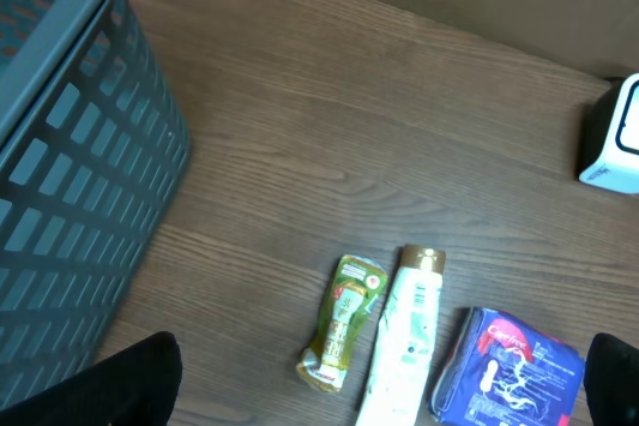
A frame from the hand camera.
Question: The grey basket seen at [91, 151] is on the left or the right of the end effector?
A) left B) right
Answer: A) left

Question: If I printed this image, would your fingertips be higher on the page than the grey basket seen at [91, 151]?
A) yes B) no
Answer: B) no

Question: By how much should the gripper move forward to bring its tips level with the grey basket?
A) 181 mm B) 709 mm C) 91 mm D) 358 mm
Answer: A) 181 mm

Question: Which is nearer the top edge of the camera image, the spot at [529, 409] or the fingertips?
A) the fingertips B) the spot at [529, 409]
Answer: A) the fingertips

